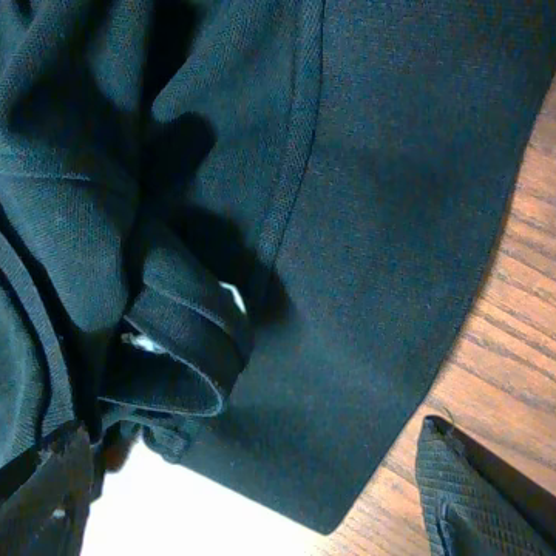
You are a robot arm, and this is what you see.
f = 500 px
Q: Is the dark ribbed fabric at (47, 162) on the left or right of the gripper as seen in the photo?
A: left
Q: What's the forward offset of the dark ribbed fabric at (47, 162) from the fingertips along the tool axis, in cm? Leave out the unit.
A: 6.2
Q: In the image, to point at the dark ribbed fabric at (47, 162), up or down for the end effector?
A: up
